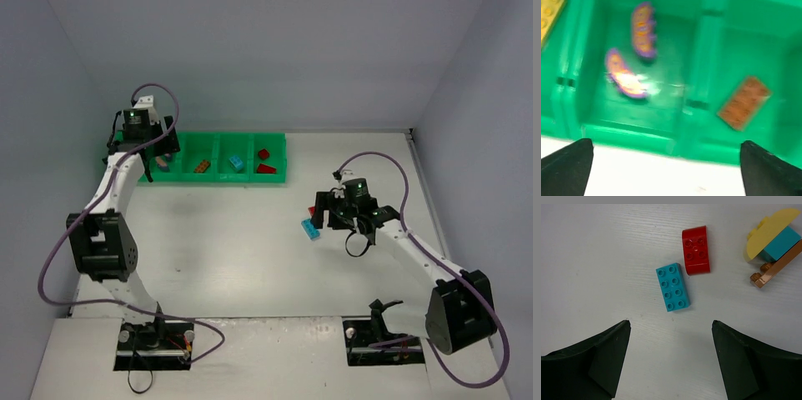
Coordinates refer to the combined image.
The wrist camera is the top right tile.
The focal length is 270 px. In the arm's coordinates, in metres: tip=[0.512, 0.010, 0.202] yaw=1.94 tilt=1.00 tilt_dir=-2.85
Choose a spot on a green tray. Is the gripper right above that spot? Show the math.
Green tray: pixel (628, 134)
Where the gripper would land: (654, 145)
Gap right in the image ≈ -0.026 m
Gap up in the image ≈ 0.011 m
Image right, in the arm's axes = (cos(yaw), sin(yaw)) = (cos(1.94), sin(1.94)) = (-0.361, 0.933)
Image up, in the arm's axes = (-sin(yaw), cos(yaw)) = (-0.933, -0.361)
Move = gap right × image right + gap up × image up = -0.026 × (-0.361, 0.933) + 0.011 × (-0.933, -0.361) = (-0.001, -0.028) m
Goal = tip + move = (0.512, 0.010) + (-0.001, -0.028) = (0.511, -0.018) m
Distance to move = √((-0.001)² + (-0.028)²) = 0.028 m
Lined up (within 0.02 m)? 0.028 ≥ 0.02, so no
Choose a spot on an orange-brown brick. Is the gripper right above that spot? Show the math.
Orange-brown brick: pixel (743, 102)
Where the gripper would land: (654, 145)
Gap right in the image ≈ 0.108 m
Gap up in the image ≈ 0.052 m
Image right, in the arm's axes = (cos(yaw), sin(yaw)) = (cos(1.94), sin(1.94)) = (-0.361, 0.933)
Image up, in the arm's axes = (-sin(yaw), cos(yaw)) = (-0.933, -0.361)
Move = gap right × image right + gap up × image up = 0.108 × (-0.361, 0.933) + 0.052 × (-0.933, -0.361) = (-0.088, 0.082) m
Goal = tip + move = (0.512, 0.010) + (-0.088, 0.082) = (0.424, 0.092) m
Distance to move = √((-0.088)² + 0.082²) = 0.120 m
Lined up (within 0.02 m)? 0.120 ≥ 0.02, so no
